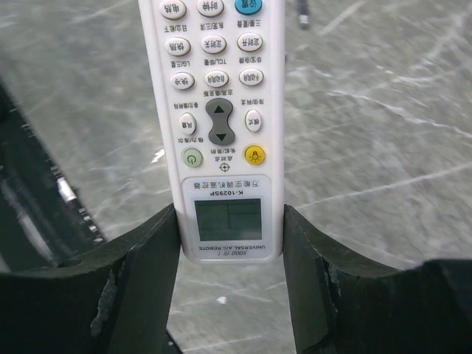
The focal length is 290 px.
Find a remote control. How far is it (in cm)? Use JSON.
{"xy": [217, 51], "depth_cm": 10.0}
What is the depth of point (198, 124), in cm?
11.2
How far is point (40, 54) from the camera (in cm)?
35.1
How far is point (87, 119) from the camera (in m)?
0.34
